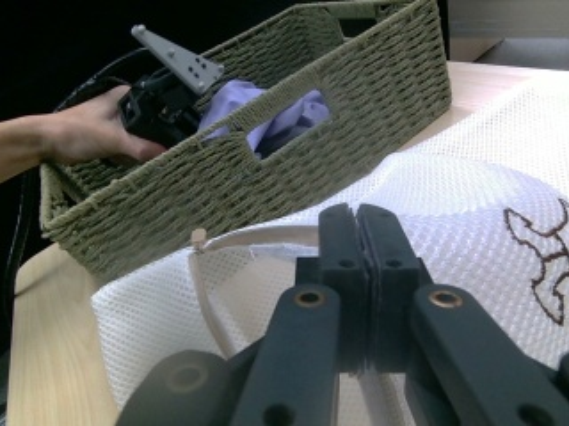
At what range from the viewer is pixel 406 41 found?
34.9 centimetres

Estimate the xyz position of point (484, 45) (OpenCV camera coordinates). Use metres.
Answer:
(0.768, -0.647, 1.412)

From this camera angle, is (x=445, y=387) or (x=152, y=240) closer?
(x=445, y=387)

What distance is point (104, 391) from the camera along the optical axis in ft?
0.990

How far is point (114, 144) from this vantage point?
39.1 centimetres

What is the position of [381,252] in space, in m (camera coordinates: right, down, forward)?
(0.022, 0.009, 0.086)

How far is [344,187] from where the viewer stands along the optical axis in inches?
14.54

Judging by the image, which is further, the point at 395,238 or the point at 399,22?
the point at 399,22

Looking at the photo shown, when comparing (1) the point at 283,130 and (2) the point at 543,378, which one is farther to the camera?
(1) the point at 283,130

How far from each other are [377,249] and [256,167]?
244 mm

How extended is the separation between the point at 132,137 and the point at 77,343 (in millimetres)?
195

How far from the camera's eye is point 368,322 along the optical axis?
0.275 ft

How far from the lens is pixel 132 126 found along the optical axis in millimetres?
381

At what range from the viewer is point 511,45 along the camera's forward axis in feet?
4.465

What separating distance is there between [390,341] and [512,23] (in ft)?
5.281

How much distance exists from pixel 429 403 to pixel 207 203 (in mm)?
265

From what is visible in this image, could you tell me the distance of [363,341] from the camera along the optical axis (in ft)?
0.277

